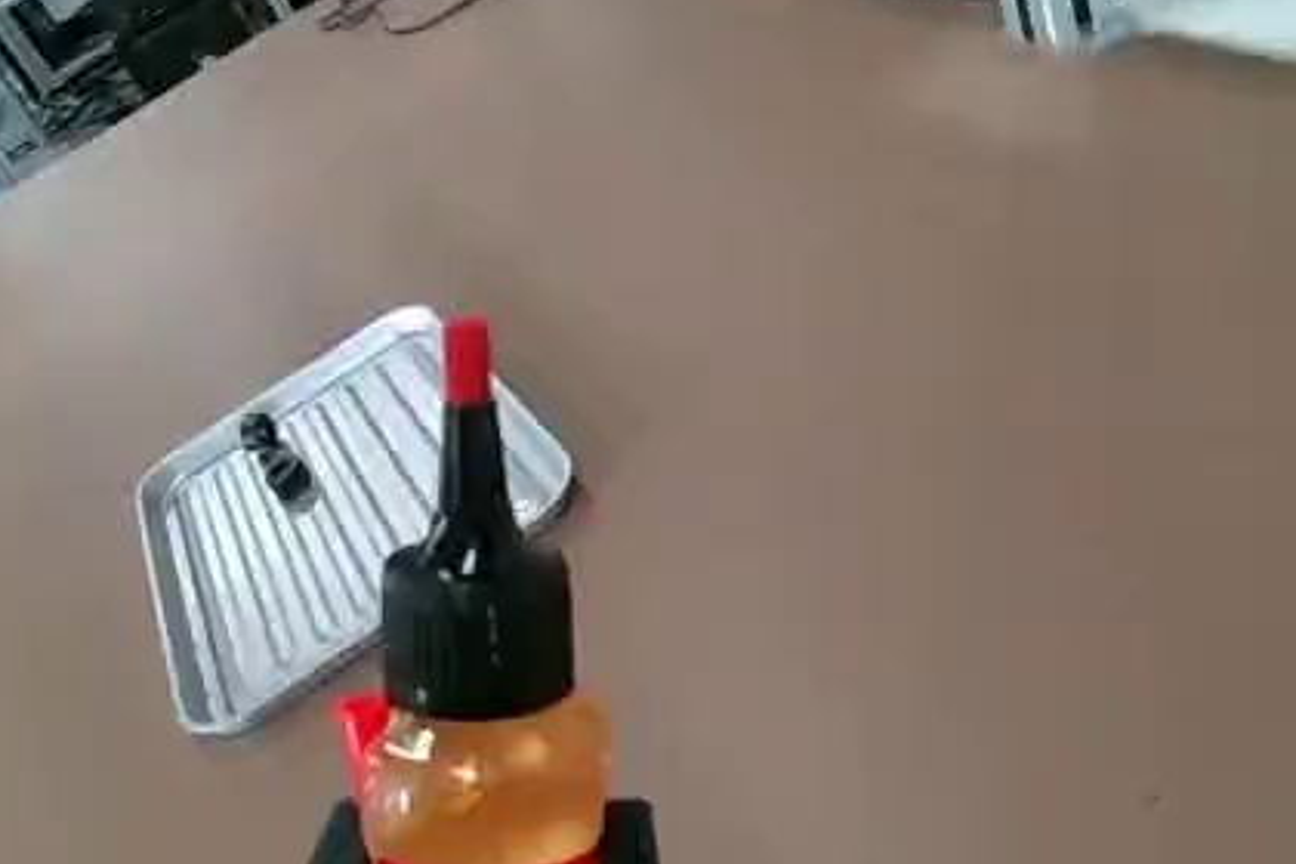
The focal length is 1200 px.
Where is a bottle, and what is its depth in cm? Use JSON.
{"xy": [482, 788], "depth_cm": 12.3}
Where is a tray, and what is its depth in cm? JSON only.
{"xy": [263, 587], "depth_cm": 56.1}
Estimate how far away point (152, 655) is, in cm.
56.8
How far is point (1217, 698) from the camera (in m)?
0.33
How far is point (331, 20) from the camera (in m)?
1.45
